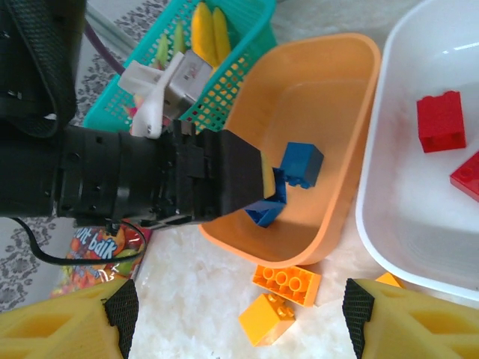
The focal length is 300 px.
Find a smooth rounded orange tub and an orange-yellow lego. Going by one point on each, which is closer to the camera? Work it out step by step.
Smooth rounded orange tub: pixel (308, 91), depth ≈ 37.6 cm
Orange-yellow lego: pixel (295, 283), depth ≈ 28.6 cm
Depths: 28.6 < 37.6
Answer: orange-yellow lego
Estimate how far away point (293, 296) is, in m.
0.28
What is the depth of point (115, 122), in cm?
56.4
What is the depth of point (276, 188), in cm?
25.7
